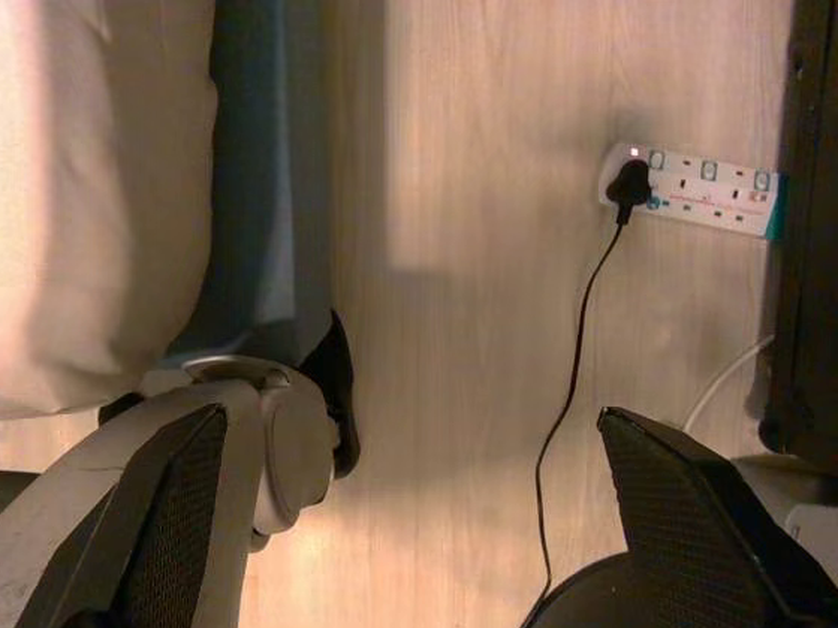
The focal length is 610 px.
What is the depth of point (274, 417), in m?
0.282
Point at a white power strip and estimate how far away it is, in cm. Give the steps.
Pixel: (696, 187)
Edge pixels: (602, 169), (779, 207)
Apparent size = sqrt((779 - 602)**2 + (207 - 169)**2) = 181 px
True size ~ 16.0 cm
Depth = focal length * true size / apparent size = 610 * 16.0 / 181 = 53.9 cm
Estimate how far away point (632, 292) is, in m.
0.584
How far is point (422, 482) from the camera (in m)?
0.624
